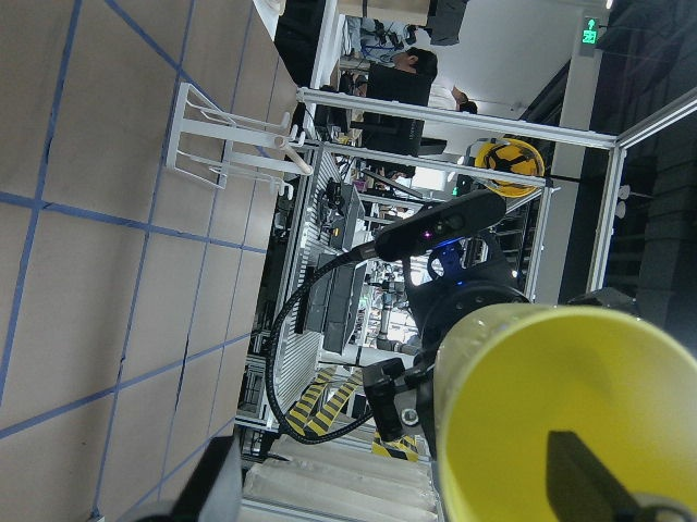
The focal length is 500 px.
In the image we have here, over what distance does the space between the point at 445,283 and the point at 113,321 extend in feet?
1.803

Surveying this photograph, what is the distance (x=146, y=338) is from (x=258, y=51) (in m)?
0.648

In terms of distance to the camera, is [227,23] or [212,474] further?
[227,23]

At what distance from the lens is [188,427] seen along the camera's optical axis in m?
1.078

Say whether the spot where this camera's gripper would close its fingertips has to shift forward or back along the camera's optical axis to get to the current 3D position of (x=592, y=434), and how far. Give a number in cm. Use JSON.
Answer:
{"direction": "forward", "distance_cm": 1.9}

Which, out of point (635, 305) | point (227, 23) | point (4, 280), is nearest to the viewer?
point (635, 305)

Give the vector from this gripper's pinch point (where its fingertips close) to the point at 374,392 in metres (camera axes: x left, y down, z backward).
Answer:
(0.002, 0.002, -0.072)

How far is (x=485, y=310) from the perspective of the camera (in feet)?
0.625

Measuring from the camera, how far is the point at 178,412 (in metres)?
0.997

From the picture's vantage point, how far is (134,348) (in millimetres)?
773

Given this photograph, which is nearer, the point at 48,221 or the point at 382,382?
the point at 382,382

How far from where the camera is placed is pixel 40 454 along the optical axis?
589 millimetres

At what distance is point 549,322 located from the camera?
0.505ft

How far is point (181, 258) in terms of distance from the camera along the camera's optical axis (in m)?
0.880

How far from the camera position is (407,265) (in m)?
0.336

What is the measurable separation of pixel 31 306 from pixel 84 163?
167mm

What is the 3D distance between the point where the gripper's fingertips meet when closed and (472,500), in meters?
0.037

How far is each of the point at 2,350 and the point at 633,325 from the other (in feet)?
1.843

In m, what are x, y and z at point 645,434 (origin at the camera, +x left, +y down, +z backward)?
(-0.095, 0.056, -0.163)

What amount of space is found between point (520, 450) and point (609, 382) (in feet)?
0.142

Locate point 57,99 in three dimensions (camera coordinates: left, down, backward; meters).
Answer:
(0.298, -0.166, -0.510)

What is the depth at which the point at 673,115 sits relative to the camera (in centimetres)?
109.8

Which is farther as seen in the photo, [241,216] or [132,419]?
[241,216]

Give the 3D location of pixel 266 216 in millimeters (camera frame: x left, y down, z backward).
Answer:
(233, -126, -1381)

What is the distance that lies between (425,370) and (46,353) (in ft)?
1.666

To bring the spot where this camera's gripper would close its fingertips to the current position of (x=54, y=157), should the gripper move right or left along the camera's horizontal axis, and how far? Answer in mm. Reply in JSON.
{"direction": "left", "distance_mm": 320}

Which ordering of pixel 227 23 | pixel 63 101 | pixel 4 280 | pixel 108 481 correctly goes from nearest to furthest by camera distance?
pixel 4 280, pixel 63 101, pixel 108 481, pixel 227 23
